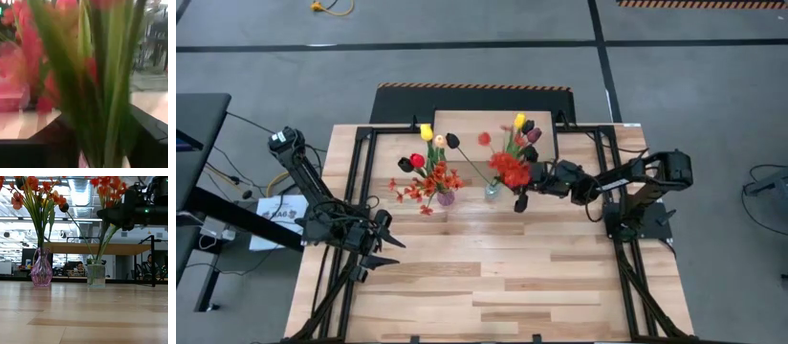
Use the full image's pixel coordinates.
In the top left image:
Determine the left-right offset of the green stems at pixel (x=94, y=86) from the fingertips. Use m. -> left: 0.006
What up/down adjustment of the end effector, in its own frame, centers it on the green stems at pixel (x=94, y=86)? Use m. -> up: 0.023
